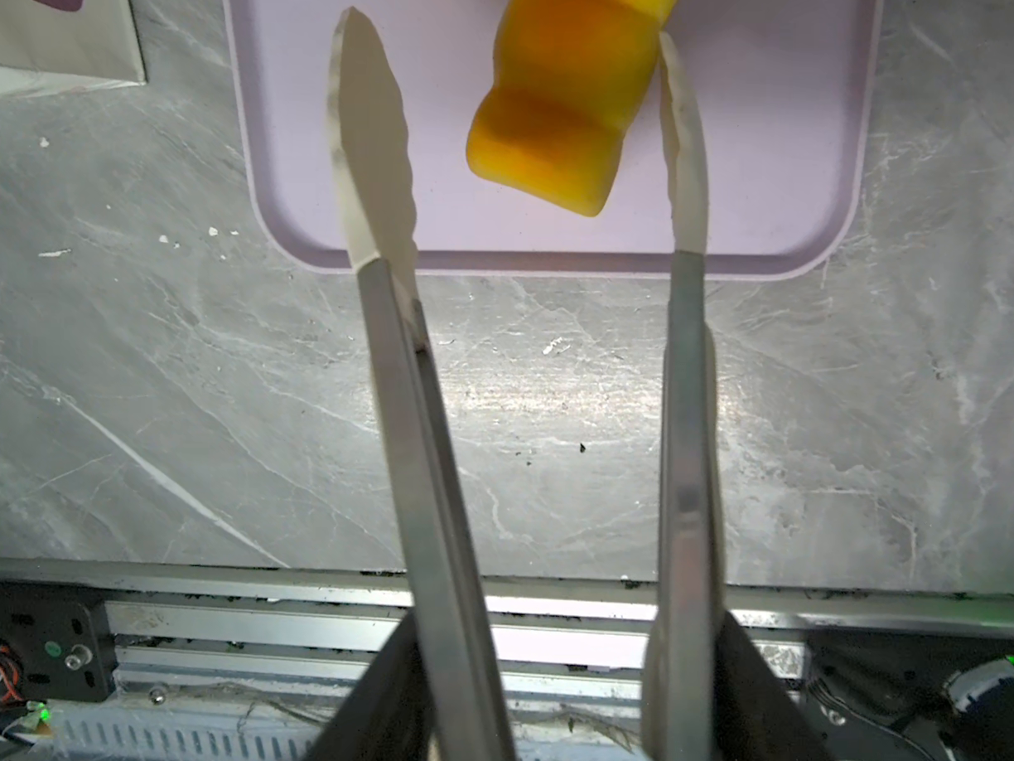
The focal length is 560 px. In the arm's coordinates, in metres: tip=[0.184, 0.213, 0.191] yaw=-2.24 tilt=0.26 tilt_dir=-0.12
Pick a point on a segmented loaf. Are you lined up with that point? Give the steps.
Segmented loaf: pixel (580, 62)
Going straight down, the gripper lands at: (610, 333)
Error right in the image ≈ -0.008 m
Error up in the image ≈ 0.102 m
Image right, in the arm's axes = (cos(yaw), sin(yaw)) = (cos(-2.24), sin(-2.24)) = (-0.620, -0.784)
Image up, in the arm's axes = (-sin(yaw), cos(yaw)) = (0.784, -0.620)
Move = error right × image right + error up × image up = -0.008 × (-0.620, -0.784) + 0.102 × (0.784, -0.620) = (0.085, -0.057) m
Target = tip + move = (0.184, 0.213) + (0.085, -0.057) = (0.269, 0.156) m
Distance to move = √(0.085² + (-0.057)²) = 0.102 m
Lined up (within 0.02 m)? 0.102 ≥ 0.02, so no
